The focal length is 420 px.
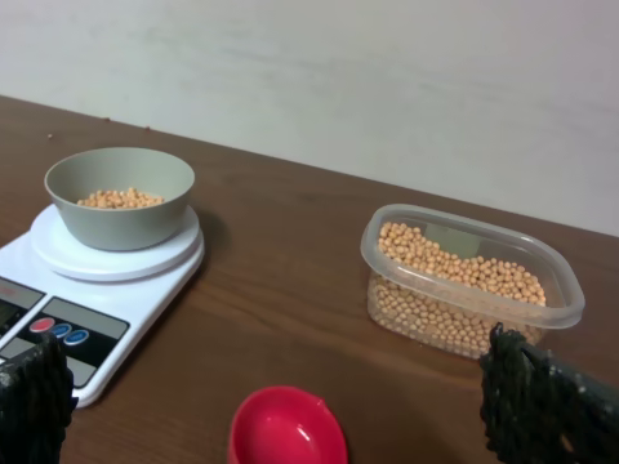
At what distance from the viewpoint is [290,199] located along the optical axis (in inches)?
20.46

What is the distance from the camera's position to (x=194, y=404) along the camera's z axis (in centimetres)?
26.1

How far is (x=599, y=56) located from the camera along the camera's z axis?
507 mm

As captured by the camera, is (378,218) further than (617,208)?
No

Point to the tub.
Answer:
(467, 280)

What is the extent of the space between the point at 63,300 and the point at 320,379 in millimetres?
193

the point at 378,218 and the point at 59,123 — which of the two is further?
the point at 59,123

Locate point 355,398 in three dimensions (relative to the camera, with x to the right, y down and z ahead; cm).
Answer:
(3.0, 11.3, 28.6)

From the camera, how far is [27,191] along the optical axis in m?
0.44

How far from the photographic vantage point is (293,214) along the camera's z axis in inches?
19.19

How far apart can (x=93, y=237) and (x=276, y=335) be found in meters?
0.16

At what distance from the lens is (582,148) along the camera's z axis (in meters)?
0.56

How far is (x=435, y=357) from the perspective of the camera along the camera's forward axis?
33.3 cm

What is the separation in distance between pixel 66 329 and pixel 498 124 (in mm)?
545

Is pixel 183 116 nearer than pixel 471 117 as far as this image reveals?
No

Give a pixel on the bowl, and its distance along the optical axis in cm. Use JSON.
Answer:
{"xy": [120, 195], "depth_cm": 37.3}

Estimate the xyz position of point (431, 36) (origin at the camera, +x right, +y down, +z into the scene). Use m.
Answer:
(0.149, -0.241, 0.527)

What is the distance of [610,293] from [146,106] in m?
0.66

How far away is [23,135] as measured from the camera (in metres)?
0.57
